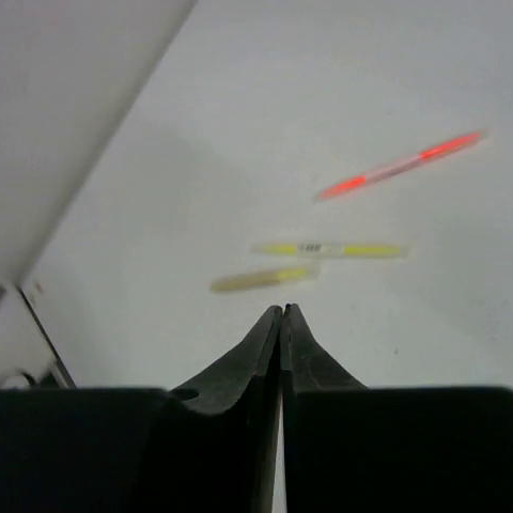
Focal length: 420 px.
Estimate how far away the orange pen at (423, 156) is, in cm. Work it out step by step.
Actual size ~ 14.5 cm
Edges: (316, 198), (484, 133)
Apparent size = sqrt((484 - 316)**2 + (198 - 133)**2) = 180 px
Distance from the camera = focal length * actual size / apparent size = 420 * 14.5 / 180 = 33.8 cm
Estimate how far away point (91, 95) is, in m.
0.585
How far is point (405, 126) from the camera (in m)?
0.358
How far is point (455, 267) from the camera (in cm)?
30.2
